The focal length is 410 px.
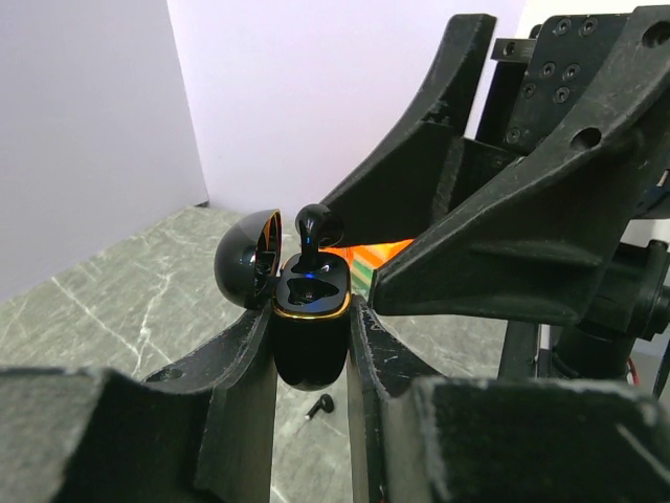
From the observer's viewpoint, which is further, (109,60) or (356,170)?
(109,60)

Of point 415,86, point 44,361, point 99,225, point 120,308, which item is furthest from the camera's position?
point 99,225

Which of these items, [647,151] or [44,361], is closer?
[647,151]

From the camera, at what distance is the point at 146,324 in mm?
555

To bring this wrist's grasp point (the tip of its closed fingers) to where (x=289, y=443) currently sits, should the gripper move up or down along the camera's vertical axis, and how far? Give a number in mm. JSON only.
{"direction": "down", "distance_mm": 159}

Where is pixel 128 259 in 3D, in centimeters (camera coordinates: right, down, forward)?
(-36.5, 0.9, 72.5)

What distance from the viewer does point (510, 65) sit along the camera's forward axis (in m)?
0.176

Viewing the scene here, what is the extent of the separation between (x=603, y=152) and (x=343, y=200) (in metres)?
0.089

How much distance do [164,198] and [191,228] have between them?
110mm

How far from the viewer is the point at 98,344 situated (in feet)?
1.726

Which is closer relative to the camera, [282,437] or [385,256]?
[282,437]

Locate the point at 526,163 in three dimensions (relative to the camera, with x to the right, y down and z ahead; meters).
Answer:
(0.063, -0.030, 0.134)

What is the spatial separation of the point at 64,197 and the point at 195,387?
0.760 meters

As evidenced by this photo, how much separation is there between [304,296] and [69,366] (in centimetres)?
49.9

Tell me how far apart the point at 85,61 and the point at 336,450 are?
70.5 cm

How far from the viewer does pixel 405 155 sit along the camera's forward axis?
16.8 cm

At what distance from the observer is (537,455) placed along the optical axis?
0.031 metres

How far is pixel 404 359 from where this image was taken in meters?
0.086

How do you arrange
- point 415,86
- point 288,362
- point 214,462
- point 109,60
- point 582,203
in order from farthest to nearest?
point 109,60
point 415,86
point 582,203
point 288,362
point 214,462

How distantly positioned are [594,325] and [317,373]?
36.0cm

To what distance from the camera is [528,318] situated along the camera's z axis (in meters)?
0.142

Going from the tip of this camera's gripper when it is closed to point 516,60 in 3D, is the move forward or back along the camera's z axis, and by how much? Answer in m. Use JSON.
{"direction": "forward", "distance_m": 0.021}

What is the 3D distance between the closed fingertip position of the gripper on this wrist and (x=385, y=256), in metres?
0.427

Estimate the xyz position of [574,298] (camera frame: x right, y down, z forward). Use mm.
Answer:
(87, 16, 147)

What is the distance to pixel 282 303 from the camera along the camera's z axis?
11.4cm

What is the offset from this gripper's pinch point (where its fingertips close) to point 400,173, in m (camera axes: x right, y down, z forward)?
(0.034, -0.051, 0.021)

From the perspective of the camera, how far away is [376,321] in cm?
11.3
